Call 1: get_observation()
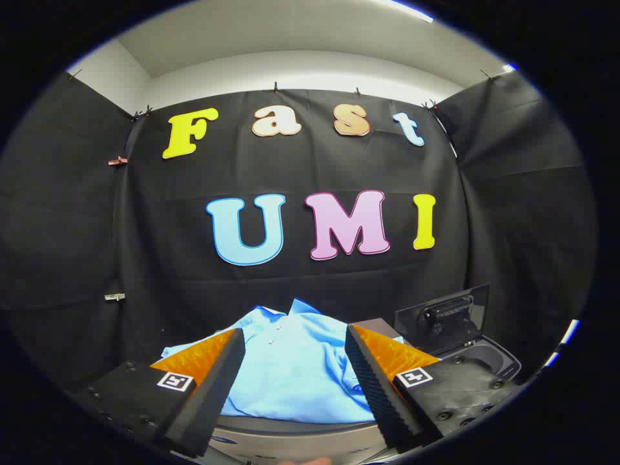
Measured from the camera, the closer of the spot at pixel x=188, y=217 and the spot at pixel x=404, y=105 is the spot at pixel x=188, y=217.
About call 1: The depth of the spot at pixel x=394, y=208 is 92 centimetres.
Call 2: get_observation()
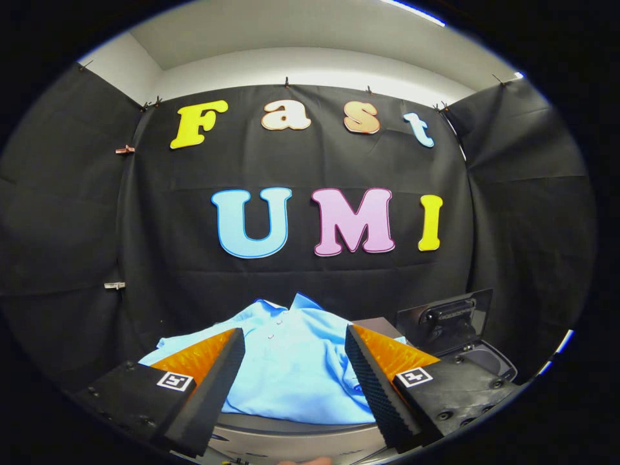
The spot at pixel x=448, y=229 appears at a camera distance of 94 centimetres.
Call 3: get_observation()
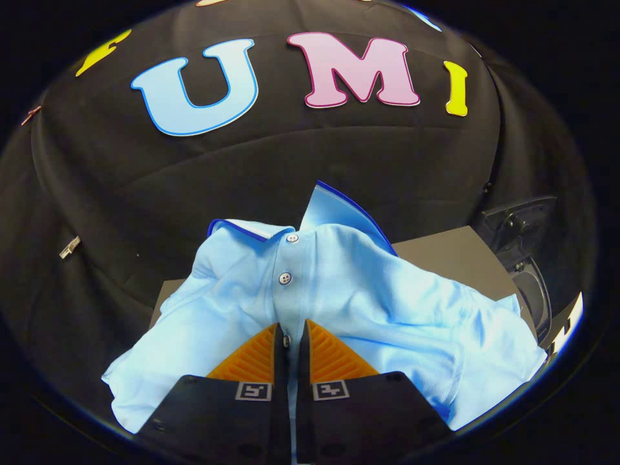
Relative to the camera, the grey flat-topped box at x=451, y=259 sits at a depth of 20 centimetres.
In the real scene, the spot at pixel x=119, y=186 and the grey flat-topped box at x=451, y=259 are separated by 75 centimetres, point to point.
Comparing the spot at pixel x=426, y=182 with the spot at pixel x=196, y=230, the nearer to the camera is the spot at pixel x=196, y=230.
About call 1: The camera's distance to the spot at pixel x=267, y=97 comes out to 85 centimetres.
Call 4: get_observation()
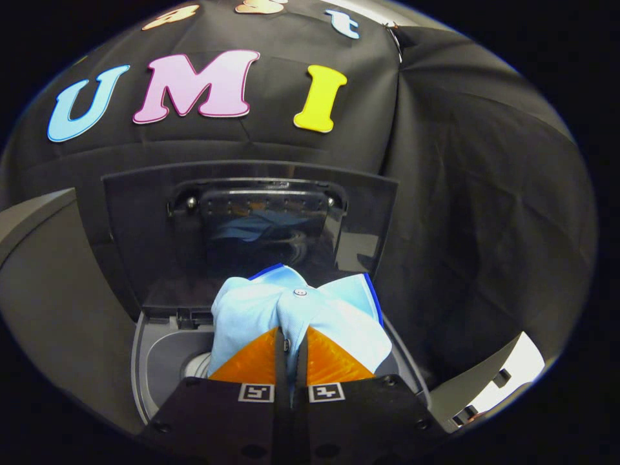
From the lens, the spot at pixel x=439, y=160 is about 61 centimetres away.
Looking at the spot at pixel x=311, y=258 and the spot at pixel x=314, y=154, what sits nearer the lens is the spot at pixel x=311, y=258.
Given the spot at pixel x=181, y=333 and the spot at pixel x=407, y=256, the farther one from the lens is the spot at pixel x=407, y=256.
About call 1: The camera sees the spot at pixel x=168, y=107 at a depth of 74 centimetres.
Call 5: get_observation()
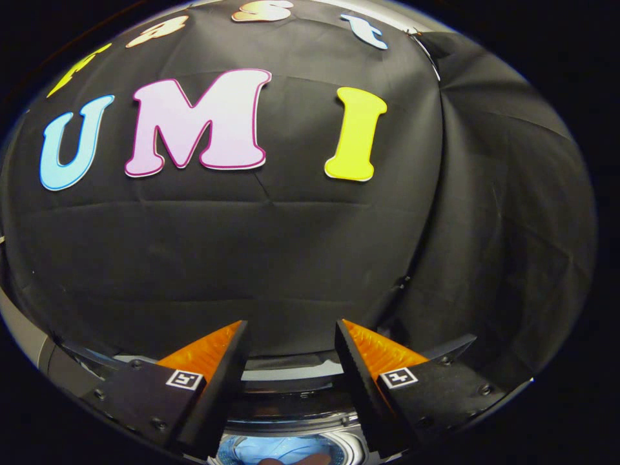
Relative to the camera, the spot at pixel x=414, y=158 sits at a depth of 57 centimetres.
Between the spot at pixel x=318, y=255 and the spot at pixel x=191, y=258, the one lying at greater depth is the spot at pixel x=318, y=255.
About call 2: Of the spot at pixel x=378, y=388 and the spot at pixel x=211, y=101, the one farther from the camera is the spot at pixel x=211, y=101.
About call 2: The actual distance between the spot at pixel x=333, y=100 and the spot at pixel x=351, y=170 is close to 48 centimetres.
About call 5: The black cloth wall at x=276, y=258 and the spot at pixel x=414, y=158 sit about 55 centimetres from each other.
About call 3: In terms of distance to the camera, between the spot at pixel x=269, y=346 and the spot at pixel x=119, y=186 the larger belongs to the spot at pixel x=119, y=186.
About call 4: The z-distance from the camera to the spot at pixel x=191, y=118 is 46 centimetres.
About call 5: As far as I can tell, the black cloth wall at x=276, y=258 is 57 centimetres from the camera.
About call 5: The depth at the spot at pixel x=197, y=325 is 58 centimetres.
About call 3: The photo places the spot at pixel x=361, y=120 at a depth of 51 centimetres.
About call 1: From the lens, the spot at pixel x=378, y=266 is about 89 centimetres away.
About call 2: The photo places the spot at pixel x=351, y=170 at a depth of 89 centimetres.
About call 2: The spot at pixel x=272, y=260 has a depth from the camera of 80 centimetres.
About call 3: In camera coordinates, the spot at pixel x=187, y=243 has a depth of 61 centimetres.
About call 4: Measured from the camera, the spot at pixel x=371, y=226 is 27 centimetres away.
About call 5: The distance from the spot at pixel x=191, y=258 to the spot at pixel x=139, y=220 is 19 centimetres.
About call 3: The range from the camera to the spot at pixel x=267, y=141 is 49 centimetres.
